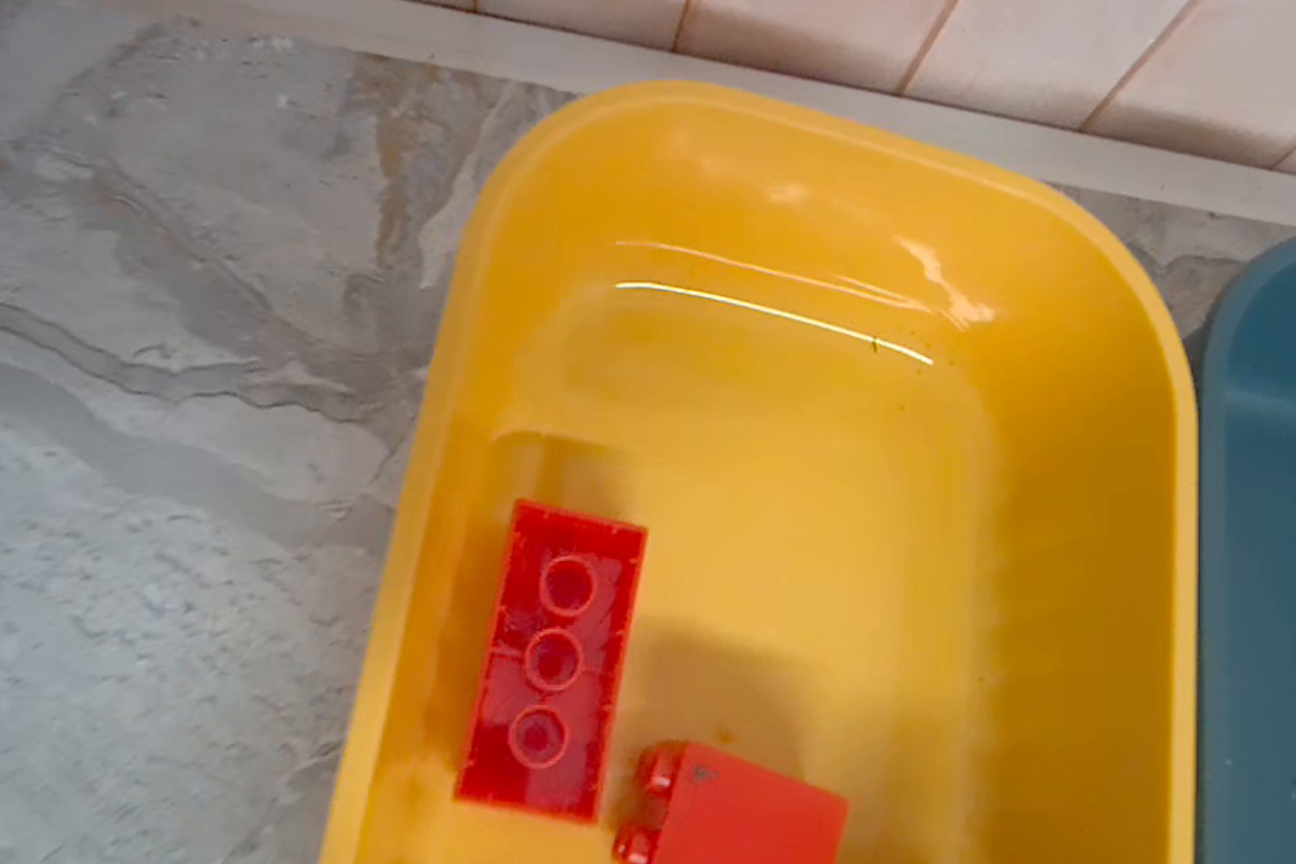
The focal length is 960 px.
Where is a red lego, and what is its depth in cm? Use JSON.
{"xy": [558, 638], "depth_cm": 21.9}
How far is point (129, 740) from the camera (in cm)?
21.7
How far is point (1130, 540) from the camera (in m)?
0.22
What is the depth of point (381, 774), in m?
0.17
